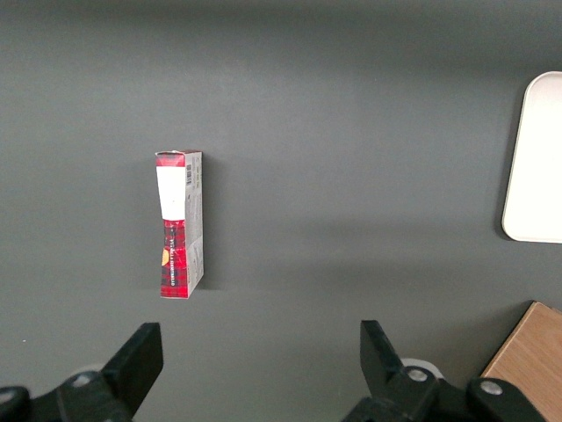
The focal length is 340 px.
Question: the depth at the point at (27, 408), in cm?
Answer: 9.2 cm

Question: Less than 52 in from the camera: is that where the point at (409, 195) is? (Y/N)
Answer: Y

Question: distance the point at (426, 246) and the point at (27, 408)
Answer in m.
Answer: 0.546 m

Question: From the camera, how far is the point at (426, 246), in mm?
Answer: 548 mm

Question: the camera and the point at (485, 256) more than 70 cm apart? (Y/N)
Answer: N

